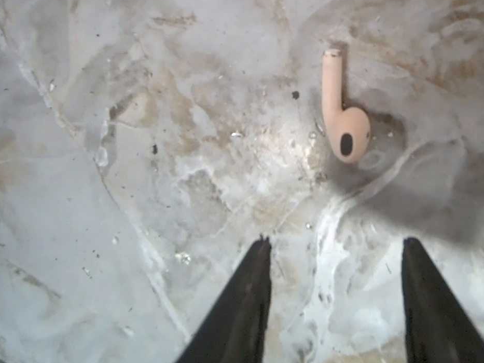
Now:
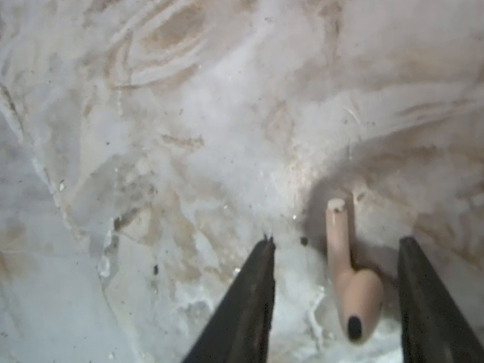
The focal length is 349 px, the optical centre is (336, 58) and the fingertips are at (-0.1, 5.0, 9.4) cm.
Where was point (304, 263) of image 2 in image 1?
[296, 115]
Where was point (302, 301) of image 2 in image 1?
[296, 151]
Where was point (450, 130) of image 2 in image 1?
out of view
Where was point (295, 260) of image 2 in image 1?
[288, 114]
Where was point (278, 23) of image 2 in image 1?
out of view
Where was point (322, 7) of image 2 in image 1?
out of view
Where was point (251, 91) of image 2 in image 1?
out of view
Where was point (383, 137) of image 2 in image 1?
out of view
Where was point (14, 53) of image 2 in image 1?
out of view
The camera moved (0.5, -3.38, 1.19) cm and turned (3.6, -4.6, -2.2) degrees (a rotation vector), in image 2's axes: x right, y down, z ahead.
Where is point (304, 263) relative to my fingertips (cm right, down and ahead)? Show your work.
Match in image 1: (296, 115)
Lens distortion: small
Without the rotation = (296, 115) rotated by (-3.6, 4.6, 2.2) degrees = (321, 136)
Disparity in y = 136 − 263 = -127 px
Pixels from centre = 136 − 58 = 78 px
Depth = (focal length × move down − pixels from centre × move ahead) / disparity = (349 × (-3.38) − 78 × 1.19) / (-127) = (-1179.62 − 92.82) / (-127) = -1272.44 / (-127) = 10.0 cm
Right of the camera ≈ -0.9 cm
Down from the camera ≈ 5.5 cm
From the fingertips = (right, down, depth) − fingertips = (-0.9, 5.5, 10.0) − (-0.1, 5.0, 9.4) = (-0.8, 0.5, 0.6) cm
Between the fingers? yes
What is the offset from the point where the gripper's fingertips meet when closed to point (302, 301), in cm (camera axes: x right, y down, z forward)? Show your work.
Match in image 1: (296, 151)
Lens distortion: small
Without the rotation = (296, 151) rotated by (-3.6, 4.6, 2.2) degrees = (320, 173)
Disparity in y = 173 − 301 = -128 px
Pixels from centre = 173 − 58 = 115 px
Depth = (focal length × move down − pixels from centre × move ahead) / disparity = (349 × (-3.38) − 115 × 1.19) / (-128) = (-1179.62 − 136.85) / (-128) = -1316.47 / (-128) = 10.3 cm
Right of the camera ≈ -1.0 cm
Down from the camera ≈ 6.7 cm
From the fingertips = (right, down, depth) − fingertips = (-1.0, 6.7, 10.3) − (-0.1, 5.0, 9.4) = (-0.9, 1.7, 0.9) cm
Between the fingers? no
